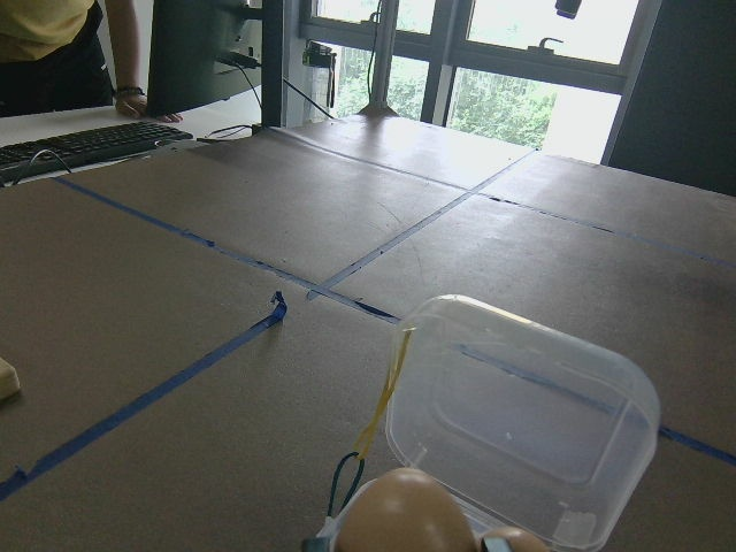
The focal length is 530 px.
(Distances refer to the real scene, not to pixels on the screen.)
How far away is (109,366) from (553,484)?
0.292 m

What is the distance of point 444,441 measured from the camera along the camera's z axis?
0.321 metres

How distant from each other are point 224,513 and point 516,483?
0.165 meters

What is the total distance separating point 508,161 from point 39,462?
2.972 ft

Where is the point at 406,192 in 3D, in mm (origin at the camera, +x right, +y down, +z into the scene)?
(55, -125, 770)

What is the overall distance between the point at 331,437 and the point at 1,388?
0.655 feet

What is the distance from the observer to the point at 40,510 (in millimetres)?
262

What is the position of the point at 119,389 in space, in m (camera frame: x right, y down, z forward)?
(-0.161, 0.071, 0.344)

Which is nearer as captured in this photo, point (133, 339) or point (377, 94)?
point (133, 339)

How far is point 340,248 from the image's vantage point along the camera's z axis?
57.4cm

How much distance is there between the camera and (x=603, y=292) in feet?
1.824

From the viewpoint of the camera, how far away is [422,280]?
0.533 m

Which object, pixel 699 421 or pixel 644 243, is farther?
pixel 644 243

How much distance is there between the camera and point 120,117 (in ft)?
4.442

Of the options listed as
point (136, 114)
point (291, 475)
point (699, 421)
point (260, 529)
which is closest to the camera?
point (260, 529)

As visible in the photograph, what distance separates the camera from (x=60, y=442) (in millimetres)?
300

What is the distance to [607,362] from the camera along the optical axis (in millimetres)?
183

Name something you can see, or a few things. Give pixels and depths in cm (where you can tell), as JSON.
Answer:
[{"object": "lid", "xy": [518, 427]}, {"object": "egg", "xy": [403, 511], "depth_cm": 15.4}, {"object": "yellow string", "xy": [385, 403]}]
